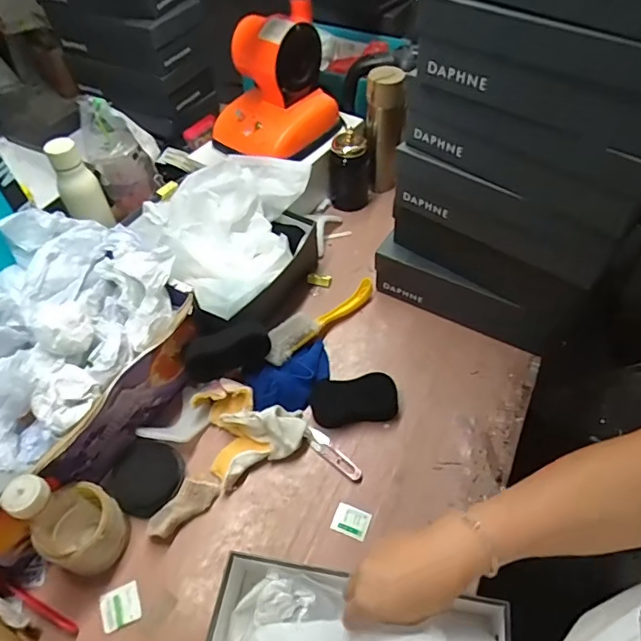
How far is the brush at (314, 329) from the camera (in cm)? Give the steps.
Edges: (266, 358), (373, 282)
Physical size across the line of sight ≈ 21.4 cm
Size in pixels = sqrt((373 - 266)^2 + (358 - 282)^2) = 131 px
Focal length ≈ 500 px
Depth = focal length * physical size / size in pixels = 500 * 21.4 / 131 = 81.7 cm
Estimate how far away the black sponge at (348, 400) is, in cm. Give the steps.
Edges: (310, 406), (398, 394)
Physical size across the line of sight ≈ 13.0 cm
Size in pixels = sqrt((398 - 310)^2 + (406 - 394)^2) = 89 px
Depth = focal length * physical size / size in pixels = 500 * 13.0 / 89 = 73.0 cm
